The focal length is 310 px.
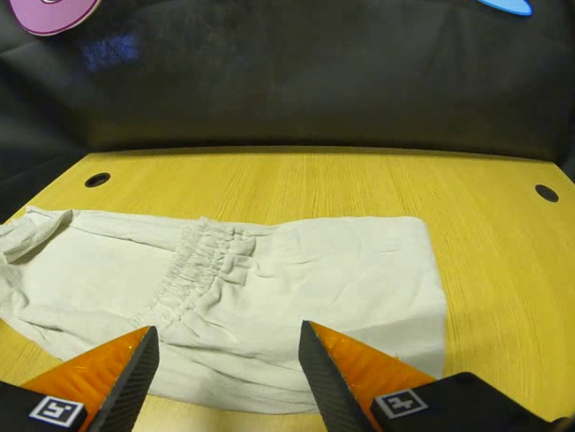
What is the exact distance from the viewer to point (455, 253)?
1.063 feet

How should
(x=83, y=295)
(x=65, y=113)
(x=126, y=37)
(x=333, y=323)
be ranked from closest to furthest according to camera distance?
(x=333, y=323) < (x=83, y=295) < (x=126, y=37) < (x=65, y=113)

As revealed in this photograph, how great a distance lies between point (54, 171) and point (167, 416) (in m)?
0.688

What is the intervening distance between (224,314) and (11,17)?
69.8 cm

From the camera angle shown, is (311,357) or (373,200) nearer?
(311,357)

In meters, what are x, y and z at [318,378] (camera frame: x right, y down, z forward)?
(0.017, 0.081, 0.115)

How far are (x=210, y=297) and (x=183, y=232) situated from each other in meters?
0.111

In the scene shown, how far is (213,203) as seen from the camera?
1.410 feet

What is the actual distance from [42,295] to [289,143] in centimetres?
50.2

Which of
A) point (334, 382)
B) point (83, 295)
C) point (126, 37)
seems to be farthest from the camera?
point (126, 37)

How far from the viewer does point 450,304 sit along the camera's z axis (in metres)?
0.268

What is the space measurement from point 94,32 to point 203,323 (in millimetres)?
536

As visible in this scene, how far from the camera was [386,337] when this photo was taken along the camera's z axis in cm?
22.5

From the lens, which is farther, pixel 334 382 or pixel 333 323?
pixel 333 323

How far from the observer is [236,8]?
13.77 inches

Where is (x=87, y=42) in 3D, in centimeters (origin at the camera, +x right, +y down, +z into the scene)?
(-32.8, -34.9, 35.5)

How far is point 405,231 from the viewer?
323 mm

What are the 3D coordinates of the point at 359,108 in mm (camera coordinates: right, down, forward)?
(132, -206, 485)

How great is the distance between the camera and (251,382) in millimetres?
210

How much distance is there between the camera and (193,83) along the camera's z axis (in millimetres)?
449

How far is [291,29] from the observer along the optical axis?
380 mm

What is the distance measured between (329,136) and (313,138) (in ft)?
0.099

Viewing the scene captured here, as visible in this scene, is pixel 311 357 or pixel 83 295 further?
pixel 83 295
